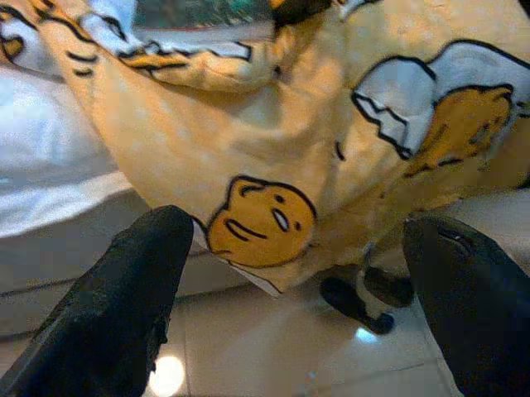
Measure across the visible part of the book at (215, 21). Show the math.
Physical span ≈ 13.7 cm
Opposite edges: (133, 21), (273, 21)
Span in pixels = 273 - 133 = 140 px
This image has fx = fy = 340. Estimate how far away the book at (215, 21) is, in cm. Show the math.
Depth = focal length · physical span / span in pixels = 340 · 13.7 / 140 = 33.3 cm
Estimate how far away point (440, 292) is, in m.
0.08
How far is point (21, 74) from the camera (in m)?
0.34
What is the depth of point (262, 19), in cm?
34.8
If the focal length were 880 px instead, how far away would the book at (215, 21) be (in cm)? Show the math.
Depth = focal length · physical span / span in pixels = 880 · 13.7 / 140 = 86.1 cm
